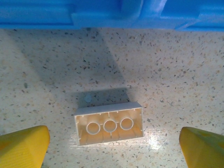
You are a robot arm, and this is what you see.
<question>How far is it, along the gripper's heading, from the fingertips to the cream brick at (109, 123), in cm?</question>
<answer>3.1</answer>
